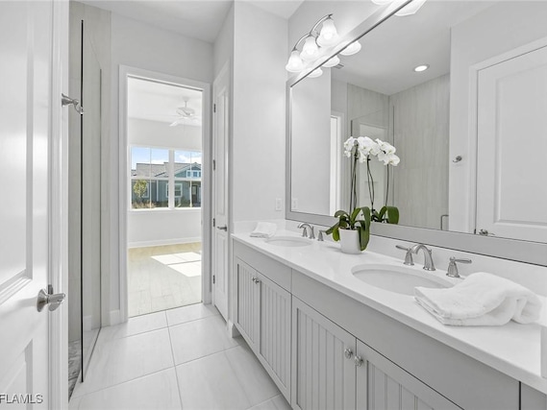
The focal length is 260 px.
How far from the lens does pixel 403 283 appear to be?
1127mm

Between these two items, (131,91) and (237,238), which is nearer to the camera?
(237,238)

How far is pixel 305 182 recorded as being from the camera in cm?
210

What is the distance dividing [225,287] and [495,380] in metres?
2.04

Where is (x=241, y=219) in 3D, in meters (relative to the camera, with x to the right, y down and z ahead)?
(-0.25, 0.12, 2.12)

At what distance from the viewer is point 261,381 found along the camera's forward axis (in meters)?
1.61

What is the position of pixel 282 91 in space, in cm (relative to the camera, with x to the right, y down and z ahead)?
(8, -100, 227)

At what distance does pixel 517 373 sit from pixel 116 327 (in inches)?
106

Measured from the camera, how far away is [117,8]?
7.43 ft

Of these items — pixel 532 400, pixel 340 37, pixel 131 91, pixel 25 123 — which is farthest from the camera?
pixel 131 91

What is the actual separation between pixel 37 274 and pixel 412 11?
1.84m

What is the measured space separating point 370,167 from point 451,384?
3.77 ft

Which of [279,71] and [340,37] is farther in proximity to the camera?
[279,71]

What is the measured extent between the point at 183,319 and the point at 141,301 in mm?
714

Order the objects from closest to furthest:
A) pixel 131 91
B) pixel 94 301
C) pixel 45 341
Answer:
pixel 45 341 < pixel 94 301 < pixel 131 91

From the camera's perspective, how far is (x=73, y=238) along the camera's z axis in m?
1.40

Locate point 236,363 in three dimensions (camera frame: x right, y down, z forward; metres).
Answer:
(-0.25, 1.10, 1.79)

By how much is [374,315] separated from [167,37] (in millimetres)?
2959

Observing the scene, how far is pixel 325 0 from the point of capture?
181 cm

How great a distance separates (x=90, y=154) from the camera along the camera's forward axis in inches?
73.7

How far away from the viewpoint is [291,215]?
2229 mm

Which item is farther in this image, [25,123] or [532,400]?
[25,123]

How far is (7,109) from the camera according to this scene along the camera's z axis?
60 centimetres
